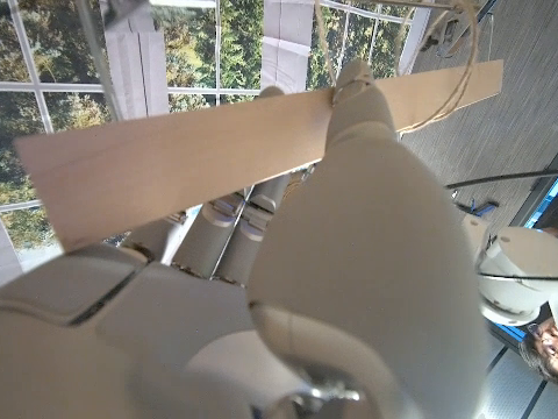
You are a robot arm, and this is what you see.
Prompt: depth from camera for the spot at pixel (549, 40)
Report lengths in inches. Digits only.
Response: 55.4

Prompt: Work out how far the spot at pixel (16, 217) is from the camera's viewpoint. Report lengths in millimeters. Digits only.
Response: 474

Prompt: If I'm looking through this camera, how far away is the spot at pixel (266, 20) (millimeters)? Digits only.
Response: 614

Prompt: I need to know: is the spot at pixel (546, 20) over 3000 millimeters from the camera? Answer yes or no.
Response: no

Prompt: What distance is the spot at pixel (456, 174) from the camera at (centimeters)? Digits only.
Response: 183.9

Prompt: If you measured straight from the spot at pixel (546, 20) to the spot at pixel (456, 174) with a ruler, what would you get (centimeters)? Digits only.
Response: 77.8

